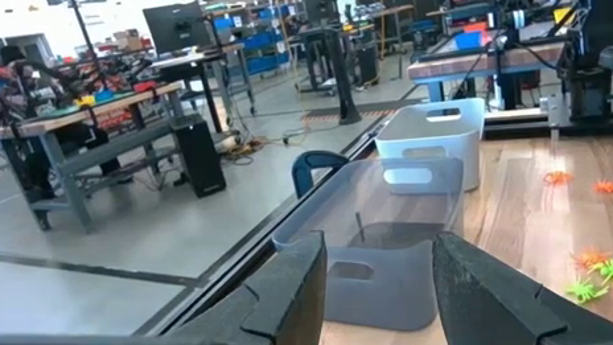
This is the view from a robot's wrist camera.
[request] How distant is the point at (540, 328) from the point at (396, 32)?
A: 5.61 meters
B: 3.07 meters
[reply] A
[request] Find how much deeper the point at (288, 82) is than the point at (38, 9) in this image.
A: 2.72 meters
B: 1.90 meters
C: 1.33 meters
D: 3.89 meters
[reply] B
[request] Between the point at (604, 135) and the point at (353, 41), how much farther out is the latter?
A: 9.61 meters
B: 4.73 meters
[reply] B
[request] For this image, is the point at (153, 220) less than 7 meters away from the camera?
A: Yes
B: No
[reply] A
[request] distance camera the point at (540, 328)
A: 0.12 meters
B: 0.06 meters
[reply] B
